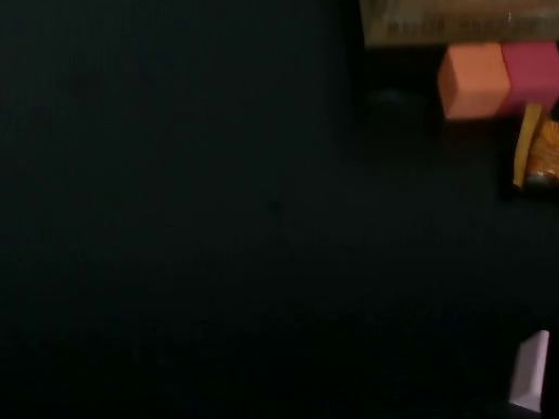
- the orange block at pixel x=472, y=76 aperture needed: 48 mm.
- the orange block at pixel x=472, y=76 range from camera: 425 mm.
